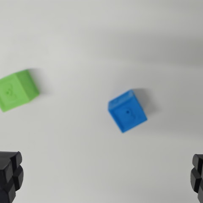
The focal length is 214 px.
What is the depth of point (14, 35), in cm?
39.9
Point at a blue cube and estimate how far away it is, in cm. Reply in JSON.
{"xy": [127, 110], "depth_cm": 38.6}
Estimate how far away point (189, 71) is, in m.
0.411
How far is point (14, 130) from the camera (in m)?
0.450
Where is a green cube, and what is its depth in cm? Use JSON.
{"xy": [14, 90], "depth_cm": 37.6}
